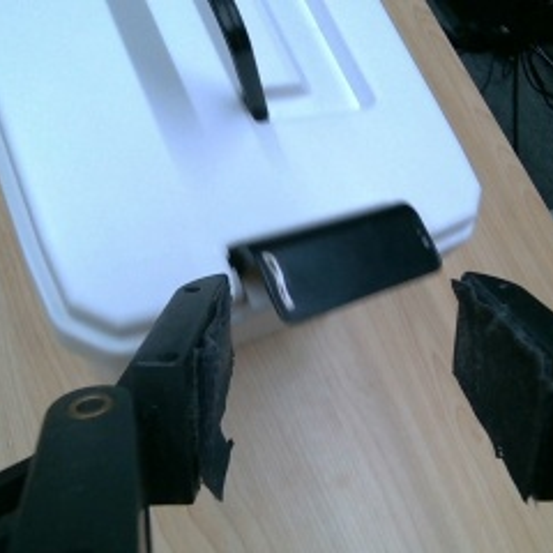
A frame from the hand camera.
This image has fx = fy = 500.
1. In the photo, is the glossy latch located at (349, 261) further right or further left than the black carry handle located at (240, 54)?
right
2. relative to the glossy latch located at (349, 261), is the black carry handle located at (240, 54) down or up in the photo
up
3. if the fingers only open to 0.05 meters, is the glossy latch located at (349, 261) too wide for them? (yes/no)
No
